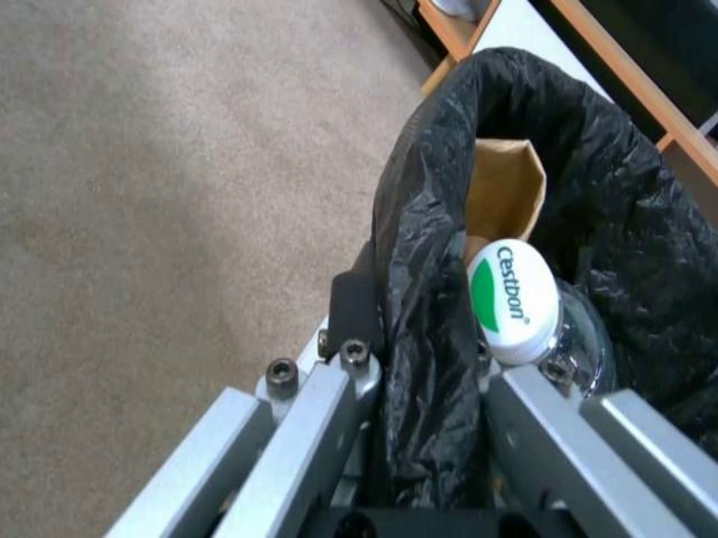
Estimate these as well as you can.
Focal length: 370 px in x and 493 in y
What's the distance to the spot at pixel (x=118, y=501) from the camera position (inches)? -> 14.4 inches.
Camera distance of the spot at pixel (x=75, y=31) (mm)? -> 614 millimeters.
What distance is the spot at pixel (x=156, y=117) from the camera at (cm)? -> 61.5 centimeters.
